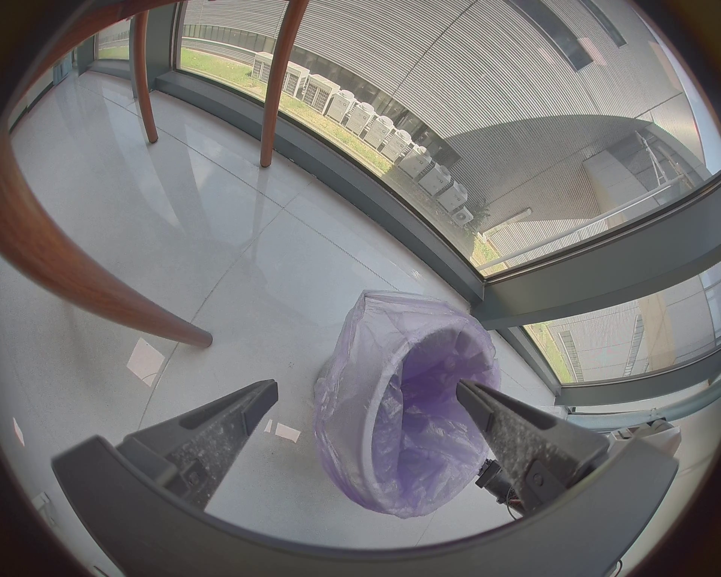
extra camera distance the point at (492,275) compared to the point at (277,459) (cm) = 31.8
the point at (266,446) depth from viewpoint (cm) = 27.0
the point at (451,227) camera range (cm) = 53.1
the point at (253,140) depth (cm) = 40.2
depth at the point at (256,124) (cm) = 36.8
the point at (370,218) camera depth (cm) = 51.0
